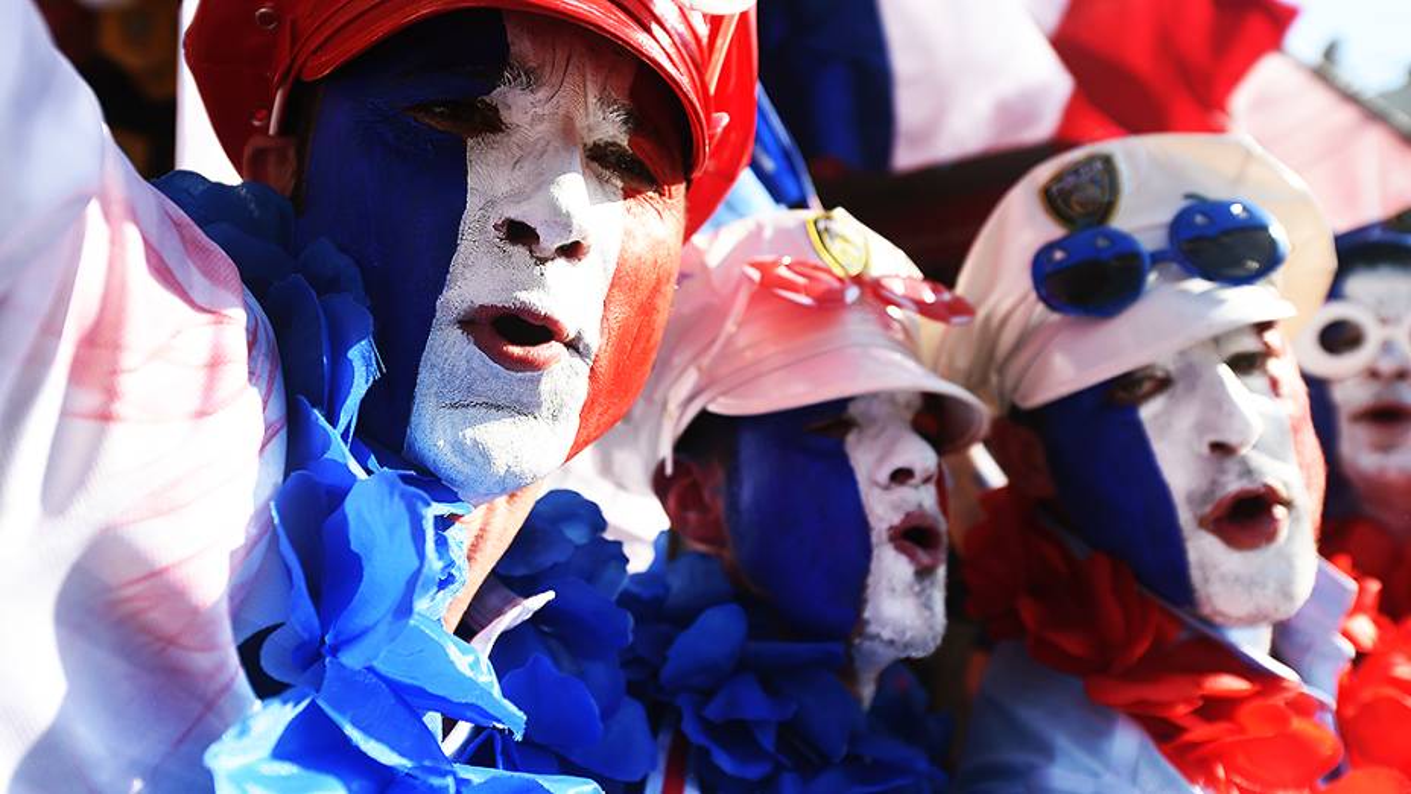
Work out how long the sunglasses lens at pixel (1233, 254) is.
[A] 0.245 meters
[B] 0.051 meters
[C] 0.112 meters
B

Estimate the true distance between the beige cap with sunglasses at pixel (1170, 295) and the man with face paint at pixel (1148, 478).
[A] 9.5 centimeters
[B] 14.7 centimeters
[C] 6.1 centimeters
A

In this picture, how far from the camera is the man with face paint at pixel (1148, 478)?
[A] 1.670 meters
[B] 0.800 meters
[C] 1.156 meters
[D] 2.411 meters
C

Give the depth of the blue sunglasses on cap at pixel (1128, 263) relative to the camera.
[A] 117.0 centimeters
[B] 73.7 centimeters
A

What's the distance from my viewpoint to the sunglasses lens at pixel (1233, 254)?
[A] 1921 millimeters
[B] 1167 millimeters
B

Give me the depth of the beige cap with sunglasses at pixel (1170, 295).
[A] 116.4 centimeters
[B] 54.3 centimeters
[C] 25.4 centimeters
A

